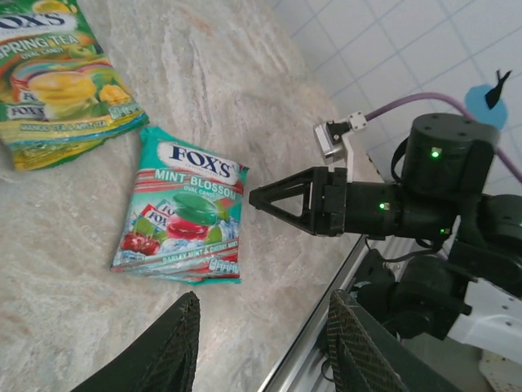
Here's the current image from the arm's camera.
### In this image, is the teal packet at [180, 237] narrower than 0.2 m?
yes

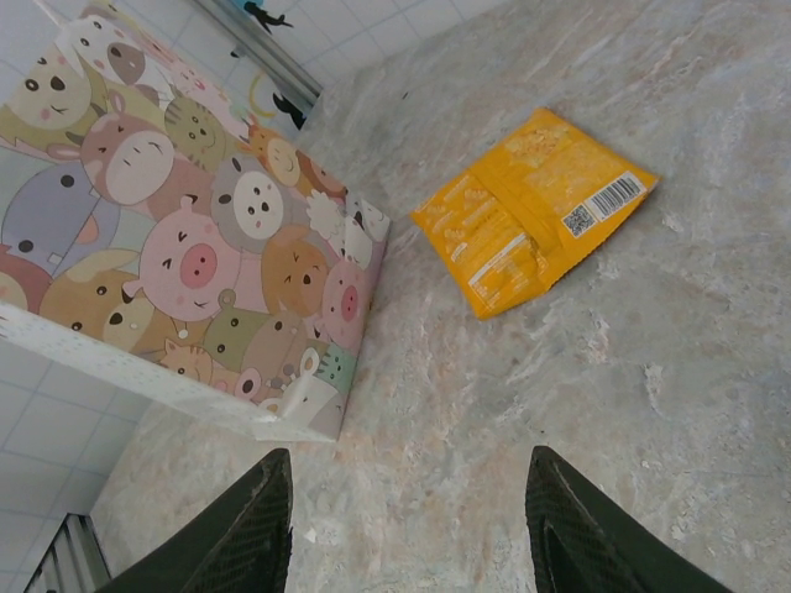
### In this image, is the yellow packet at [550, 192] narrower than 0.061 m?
no

